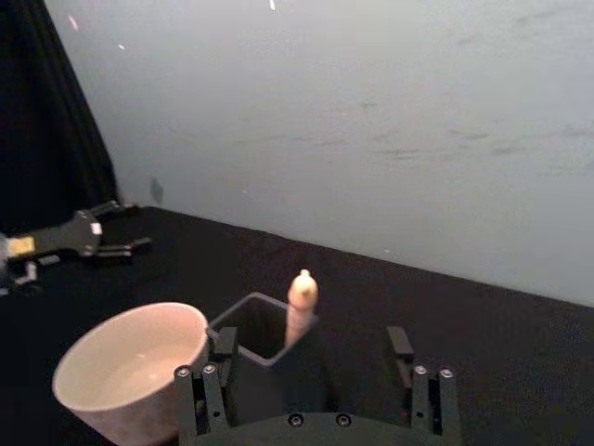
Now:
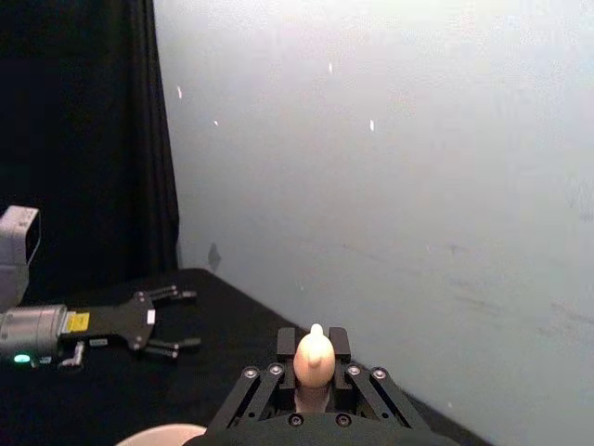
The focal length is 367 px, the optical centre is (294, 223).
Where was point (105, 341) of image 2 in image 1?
[56, 257]
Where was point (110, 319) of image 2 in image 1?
[55, 237]
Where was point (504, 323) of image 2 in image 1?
[416, 163]
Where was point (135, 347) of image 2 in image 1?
[87, 254]
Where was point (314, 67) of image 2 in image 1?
out of view
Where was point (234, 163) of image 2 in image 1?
[151, 84]
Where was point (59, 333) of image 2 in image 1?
[7, 258]
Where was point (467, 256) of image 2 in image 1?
[378, 111]
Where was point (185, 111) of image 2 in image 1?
[86, 41]
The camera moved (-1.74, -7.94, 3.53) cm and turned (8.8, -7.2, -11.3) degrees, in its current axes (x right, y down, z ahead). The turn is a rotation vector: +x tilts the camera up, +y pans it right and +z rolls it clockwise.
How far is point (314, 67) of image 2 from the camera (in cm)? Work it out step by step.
In image 1: out of view, so can't triangulate
Estimated depth ≈ 55.2 cm
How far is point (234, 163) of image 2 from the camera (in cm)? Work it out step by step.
In image 1: (151, 84)
Lens distortion: small
With the camera's turn undone = (151, 84) rotated by (-8.8, 7.2, 11.3) degrees = (229, 130)
Shift in y = 130 − 163 = -33 px
Pixels from centre = 130 − 223 = -93 px
Depth = (focal length × move down − pixels from centre × move ahead) ÷ shift = (367 × (-7.94) − (-93) × 3.53) ÷ (-33) = (-2913.98 − (-328.29)) ÷ (-33) = -2585.69 ÷ (-33) = 78.4 cm
